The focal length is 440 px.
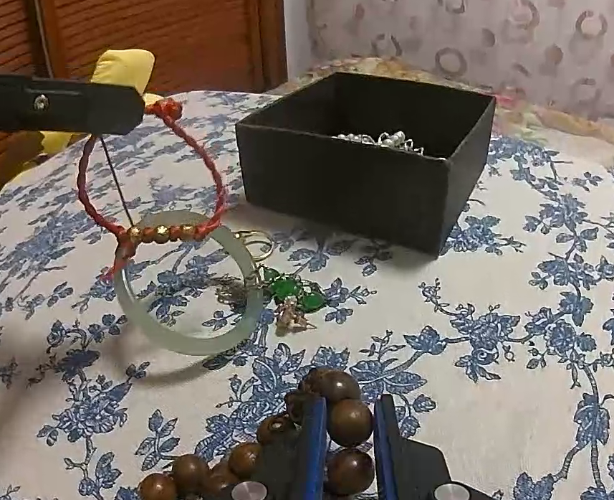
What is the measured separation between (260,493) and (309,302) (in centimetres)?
13.6

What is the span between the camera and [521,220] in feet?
0.833

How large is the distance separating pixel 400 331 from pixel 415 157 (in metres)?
0.082

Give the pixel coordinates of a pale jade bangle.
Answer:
[184,286]

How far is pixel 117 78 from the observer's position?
64.4 cm

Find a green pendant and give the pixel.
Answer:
(298, 297)

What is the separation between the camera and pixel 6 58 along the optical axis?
2.275 ft

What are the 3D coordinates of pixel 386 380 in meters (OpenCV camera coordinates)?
(0.032, 0.053, 0.171)

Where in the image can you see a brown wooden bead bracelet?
[349, 422]

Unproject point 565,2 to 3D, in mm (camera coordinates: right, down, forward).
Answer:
(1081, -1130, 1471)

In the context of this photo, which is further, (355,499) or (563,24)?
(563,24)

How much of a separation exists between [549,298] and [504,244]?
0.047m

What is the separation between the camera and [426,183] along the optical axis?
0.681 feet

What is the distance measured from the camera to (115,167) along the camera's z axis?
0.364 m

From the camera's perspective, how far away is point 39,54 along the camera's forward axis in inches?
29.58

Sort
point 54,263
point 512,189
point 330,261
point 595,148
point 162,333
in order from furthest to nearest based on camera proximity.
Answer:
point 595,148
point 512,189
point 54,263
point 330,261
point 162,333

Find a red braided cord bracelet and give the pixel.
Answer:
(151, 183)

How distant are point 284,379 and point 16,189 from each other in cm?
36.1

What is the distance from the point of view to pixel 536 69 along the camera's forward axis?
172.3 centimetres

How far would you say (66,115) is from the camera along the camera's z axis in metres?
0.132

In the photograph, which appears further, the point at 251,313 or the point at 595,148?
the point at 595,148

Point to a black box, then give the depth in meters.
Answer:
(353, 176), 0.228 meters
